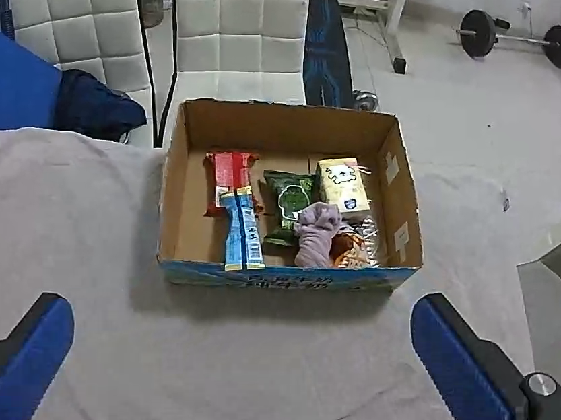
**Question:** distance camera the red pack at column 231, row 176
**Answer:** 62.0cm

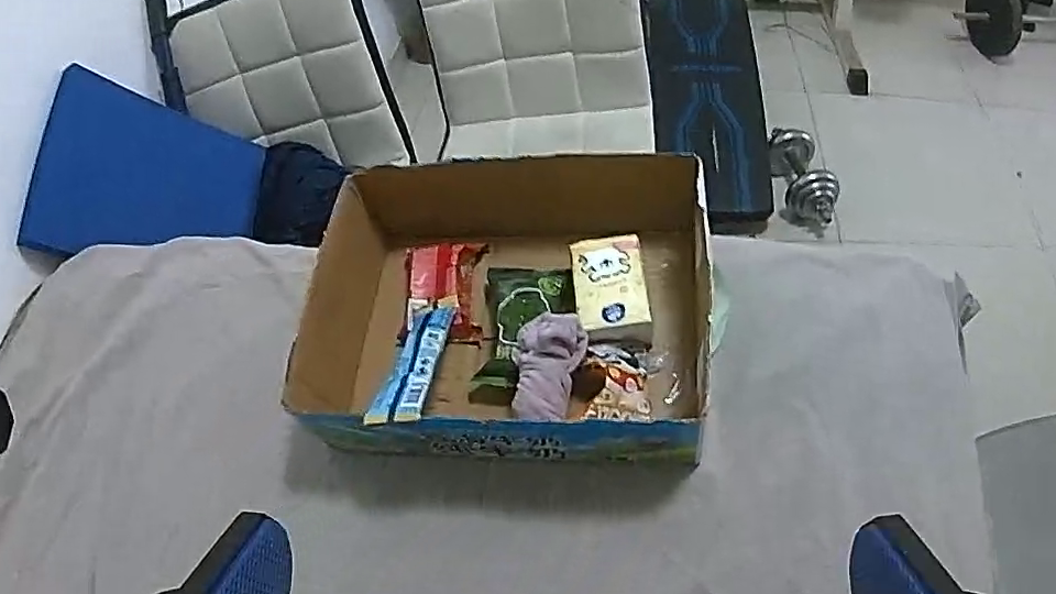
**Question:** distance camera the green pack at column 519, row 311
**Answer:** 60.2cm

